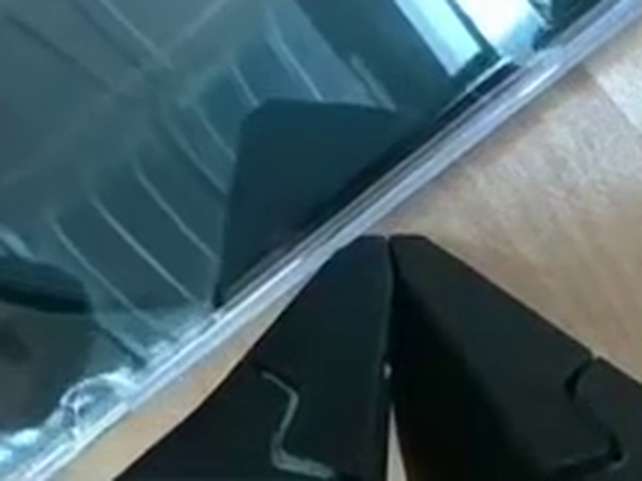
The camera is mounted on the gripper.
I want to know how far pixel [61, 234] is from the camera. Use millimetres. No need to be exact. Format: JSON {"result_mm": 106}
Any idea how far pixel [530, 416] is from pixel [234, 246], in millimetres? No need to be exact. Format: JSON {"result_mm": 40}
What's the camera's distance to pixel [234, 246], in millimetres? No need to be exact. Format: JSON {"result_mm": 98}
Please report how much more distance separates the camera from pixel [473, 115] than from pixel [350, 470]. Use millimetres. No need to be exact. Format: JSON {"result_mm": 26}
